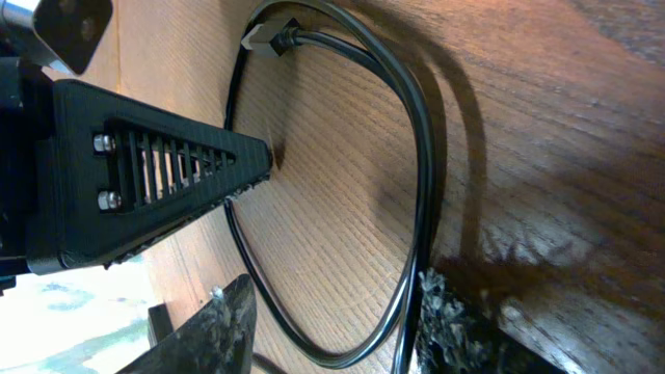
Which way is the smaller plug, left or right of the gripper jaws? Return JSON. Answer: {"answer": "left"}
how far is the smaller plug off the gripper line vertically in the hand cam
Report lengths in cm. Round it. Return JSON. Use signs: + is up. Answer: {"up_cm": 7}
